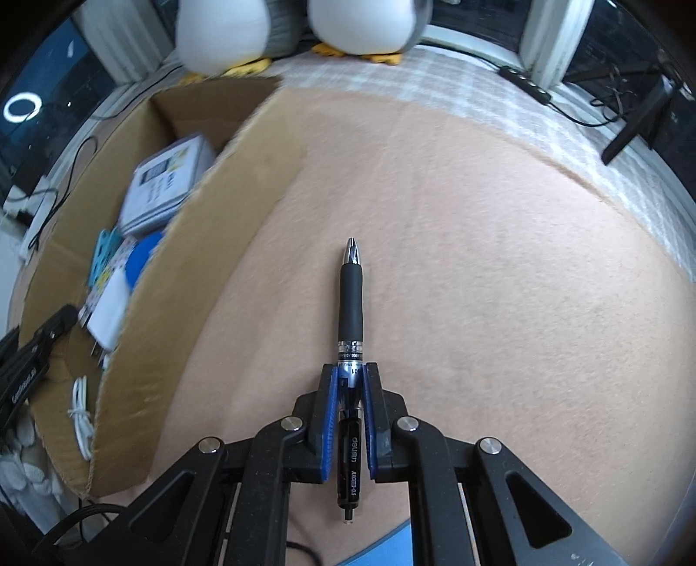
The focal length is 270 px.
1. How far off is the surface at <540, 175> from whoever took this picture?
15.0 cm
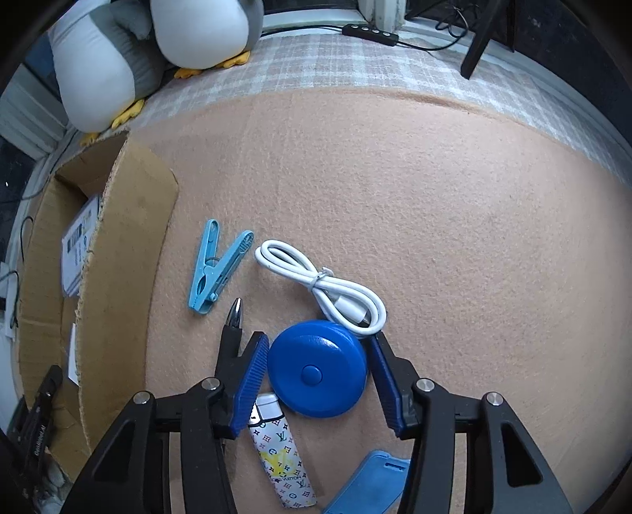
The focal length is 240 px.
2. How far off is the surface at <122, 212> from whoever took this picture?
9.7 cm
